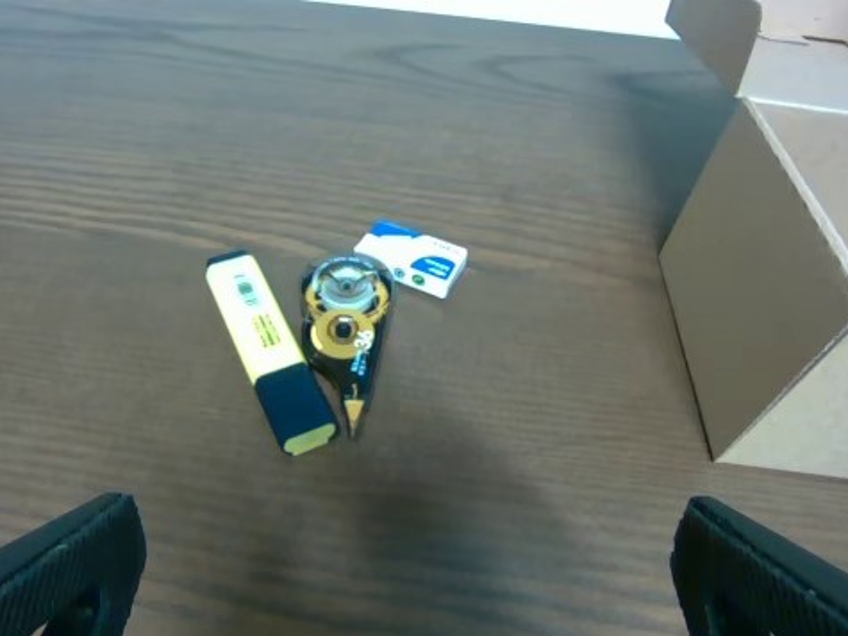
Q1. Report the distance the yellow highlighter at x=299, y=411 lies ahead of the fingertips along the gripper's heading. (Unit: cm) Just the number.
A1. 12.5

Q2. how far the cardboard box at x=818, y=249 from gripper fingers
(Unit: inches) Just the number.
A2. 7.4

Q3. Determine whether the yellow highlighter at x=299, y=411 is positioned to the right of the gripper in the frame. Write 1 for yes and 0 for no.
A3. 0

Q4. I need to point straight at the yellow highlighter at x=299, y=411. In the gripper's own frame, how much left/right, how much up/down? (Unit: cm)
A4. 4.2 to the left / 6.4 down

